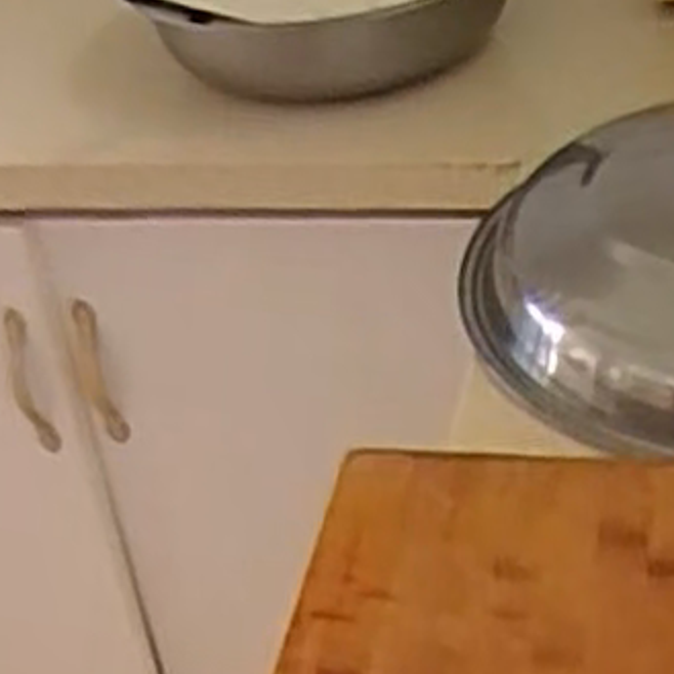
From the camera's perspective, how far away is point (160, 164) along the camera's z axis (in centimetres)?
102.6

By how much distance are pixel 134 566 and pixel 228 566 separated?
9.2 cm

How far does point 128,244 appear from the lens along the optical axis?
1084 millimetres

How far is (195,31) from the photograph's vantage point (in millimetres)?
988

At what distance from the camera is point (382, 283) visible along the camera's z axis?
1044 mm

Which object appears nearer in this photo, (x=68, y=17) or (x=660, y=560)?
(x=660, y=560)

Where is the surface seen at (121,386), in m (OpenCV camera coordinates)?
(-0.167, 0.037, 1.170)

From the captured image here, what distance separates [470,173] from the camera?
95.5 centimetres

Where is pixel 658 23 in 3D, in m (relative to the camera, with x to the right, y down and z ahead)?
(0.233, -0.227, 1.067)

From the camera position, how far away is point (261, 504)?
1.229 metres

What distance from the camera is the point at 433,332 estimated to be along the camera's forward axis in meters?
1.069

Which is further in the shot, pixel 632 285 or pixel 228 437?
pixel 228 437

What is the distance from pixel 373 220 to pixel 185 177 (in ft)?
0.450

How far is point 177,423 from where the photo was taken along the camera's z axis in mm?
1180

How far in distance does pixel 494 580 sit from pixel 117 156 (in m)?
0.498

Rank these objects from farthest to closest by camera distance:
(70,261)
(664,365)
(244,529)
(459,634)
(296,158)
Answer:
(244,529), (70,261), (296,158), (664,365), (459,634)

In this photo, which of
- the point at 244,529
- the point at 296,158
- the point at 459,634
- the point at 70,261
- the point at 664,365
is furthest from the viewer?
the point at 244,529

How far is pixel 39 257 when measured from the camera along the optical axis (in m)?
1.113

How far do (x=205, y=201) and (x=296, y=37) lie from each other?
14.0cm

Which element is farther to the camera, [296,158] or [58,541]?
[58,541]

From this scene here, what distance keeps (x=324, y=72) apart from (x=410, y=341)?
0.698ft

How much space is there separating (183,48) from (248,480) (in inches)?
14.41

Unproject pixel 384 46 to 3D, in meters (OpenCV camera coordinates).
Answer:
(0.031, -0.189, 0.959)
